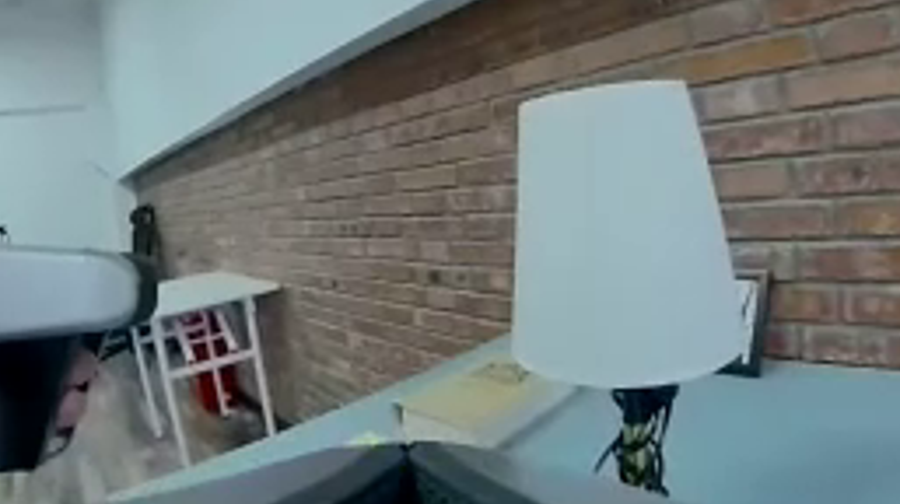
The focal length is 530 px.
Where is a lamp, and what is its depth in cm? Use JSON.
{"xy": [618, 236], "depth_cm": 29.3}
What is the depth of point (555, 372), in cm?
31.4
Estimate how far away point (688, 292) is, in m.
0.287
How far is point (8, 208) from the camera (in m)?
3.608
